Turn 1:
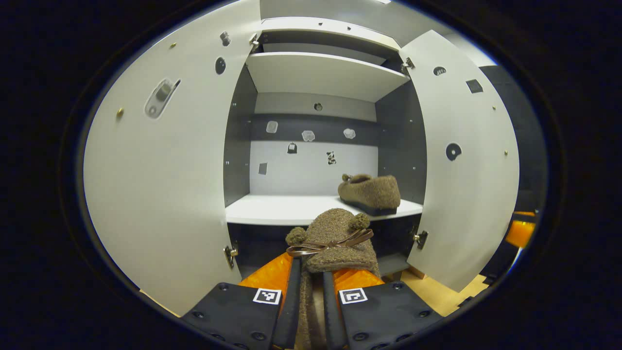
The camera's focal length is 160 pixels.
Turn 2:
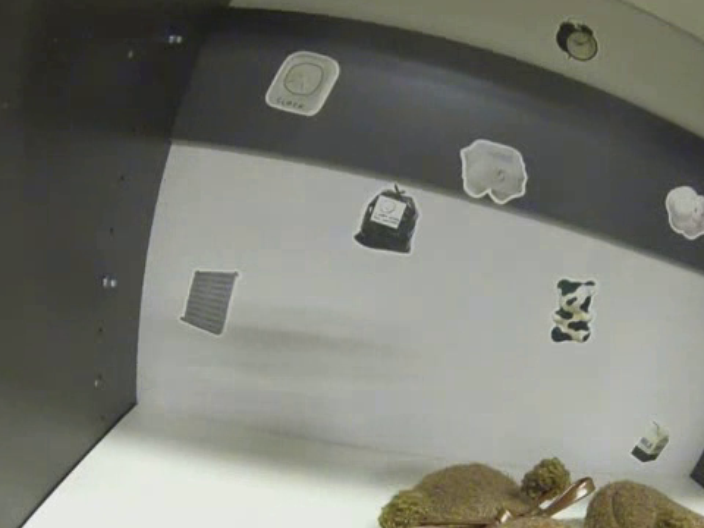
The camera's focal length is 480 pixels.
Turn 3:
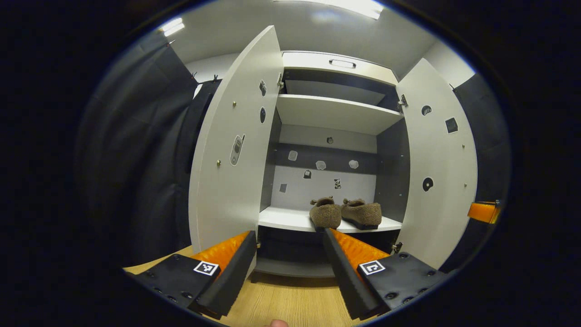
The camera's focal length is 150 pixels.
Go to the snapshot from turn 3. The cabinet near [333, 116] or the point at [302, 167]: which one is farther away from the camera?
The point at [302, 167].
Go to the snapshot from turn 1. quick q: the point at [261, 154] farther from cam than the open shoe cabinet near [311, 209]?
Yes.
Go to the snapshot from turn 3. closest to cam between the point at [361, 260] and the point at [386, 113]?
The point at [361, 260].
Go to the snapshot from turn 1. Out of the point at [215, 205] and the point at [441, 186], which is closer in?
The point at [215, 205].
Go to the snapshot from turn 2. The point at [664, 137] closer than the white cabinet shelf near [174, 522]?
No.
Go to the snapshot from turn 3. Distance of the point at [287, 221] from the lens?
Approximately 0.414 m.
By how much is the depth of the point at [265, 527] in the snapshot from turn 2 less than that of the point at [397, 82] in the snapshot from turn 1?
0.156 m.
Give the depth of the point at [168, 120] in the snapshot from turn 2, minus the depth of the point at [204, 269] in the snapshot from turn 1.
0.131 m.
